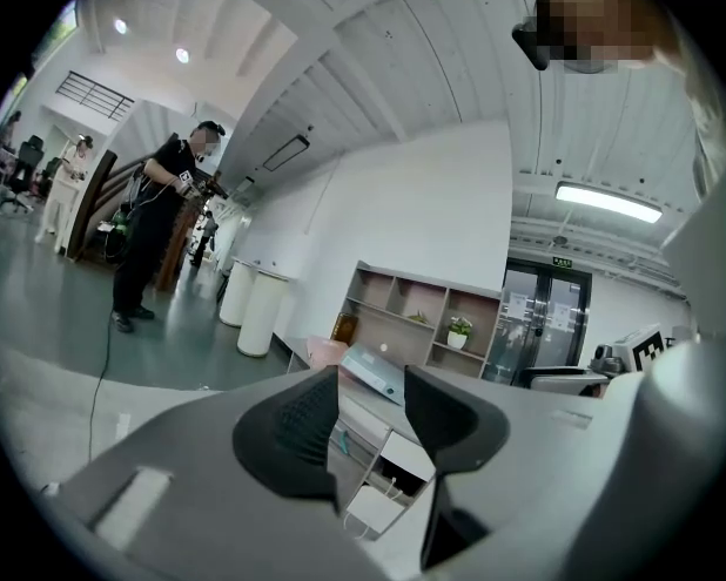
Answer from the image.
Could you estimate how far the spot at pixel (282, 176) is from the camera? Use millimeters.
The camera is 2907 mm from the spot at pixel (282, 176).
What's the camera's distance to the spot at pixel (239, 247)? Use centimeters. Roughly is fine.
Around 379 cm.
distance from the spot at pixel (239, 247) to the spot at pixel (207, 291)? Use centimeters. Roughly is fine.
My estimate is 177 cm.
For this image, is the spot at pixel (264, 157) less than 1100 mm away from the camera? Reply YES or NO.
NO.
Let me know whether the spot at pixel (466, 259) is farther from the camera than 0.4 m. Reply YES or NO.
YES.
